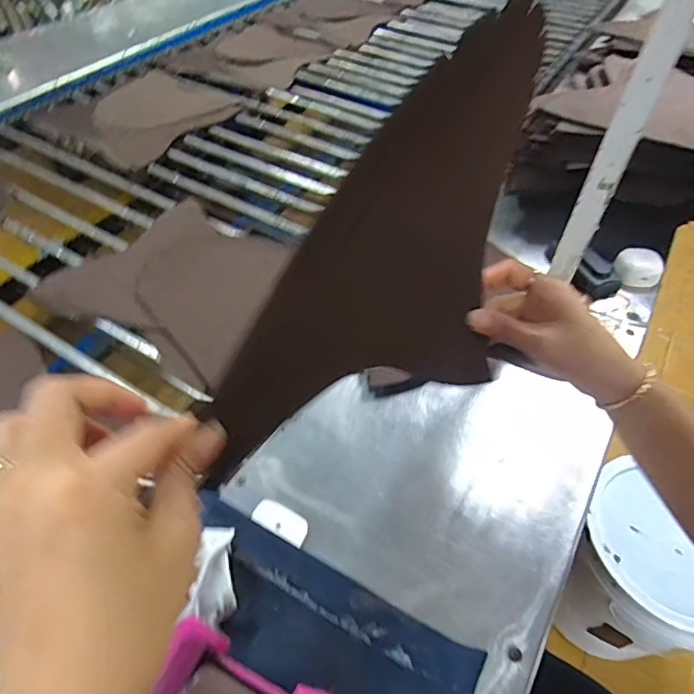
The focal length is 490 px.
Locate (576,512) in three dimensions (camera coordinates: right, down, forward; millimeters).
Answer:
(214, 154, 462)

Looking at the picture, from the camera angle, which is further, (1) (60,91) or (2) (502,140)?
(1) (60,91)

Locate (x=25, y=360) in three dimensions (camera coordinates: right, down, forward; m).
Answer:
(-0.380, 0.017, 0.585)

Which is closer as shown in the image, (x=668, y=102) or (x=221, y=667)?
(x=221, y=667)

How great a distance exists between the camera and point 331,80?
1073 mm

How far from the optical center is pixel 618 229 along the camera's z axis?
71.7 cm

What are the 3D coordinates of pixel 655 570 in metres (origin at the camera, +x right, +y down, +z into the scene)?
(0.493, 0.356, 0.788)

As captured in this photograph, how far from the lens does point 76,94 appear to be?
103.6 cm

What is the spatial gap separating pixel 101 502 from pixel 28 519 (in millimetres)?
23

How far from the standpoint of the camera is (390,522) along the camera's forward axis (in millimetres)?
453

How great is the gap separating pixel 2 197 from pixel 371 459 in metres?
0.74

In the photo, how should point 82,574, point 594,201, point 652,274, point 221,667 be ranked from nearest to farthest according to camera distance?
point 82,574 → point 221,667 → point 594,201 → point 652,274

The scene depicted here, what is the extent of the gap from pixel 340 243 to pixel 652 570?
30.52 inches

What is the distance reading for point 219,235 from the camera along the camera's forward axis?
0.74 m

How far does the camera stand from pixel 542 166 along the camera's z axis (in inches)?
26.95

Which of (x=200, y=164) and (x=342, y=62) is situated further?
(x=342, y=62)

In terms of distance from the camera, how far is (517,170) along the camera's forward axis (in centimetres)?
70.5

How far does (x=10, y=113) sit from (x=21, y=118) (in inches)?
0.95

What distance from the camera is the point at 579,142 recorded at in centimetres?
65.3

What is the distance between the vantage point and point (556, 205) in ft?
2.31

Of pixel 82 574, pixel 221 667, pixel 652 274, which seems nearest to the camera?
pixel 82 574

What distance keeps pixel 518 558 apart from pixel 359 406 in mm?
206

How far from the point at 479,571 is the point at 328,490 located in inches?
5.94
